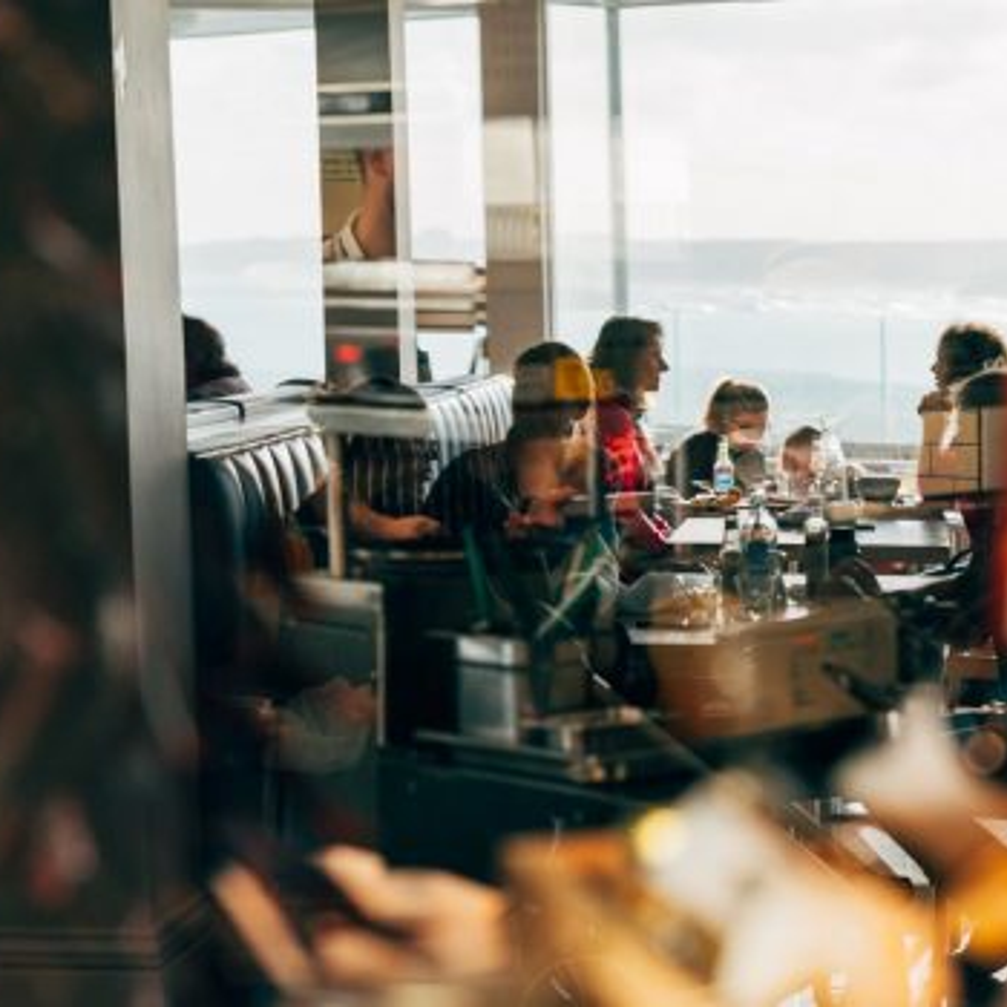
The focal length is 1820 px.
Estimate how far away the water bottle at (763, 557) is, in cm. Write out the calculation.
Opposite edges: (758, 496), (761, 616)
True size ≈ 23.0 cm
Apparent size = sqrt((761 - 758)^2 + (616 - 496)^2) = 120 px
Distance from the camera = focal length * true size / apparent size = 1820 * 23.0 / 120 = 348.8 cm
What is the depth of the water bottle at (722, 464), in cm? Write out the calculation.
Opposite edges: (723, 434), (723, 494)
True size ≈ 18.3 cm
Apparent size = 494 - 434 = 60 px
Distance from the camera = focal length * true size / apparent size = 1820 * 18.3 / 60 = 555.1 cm
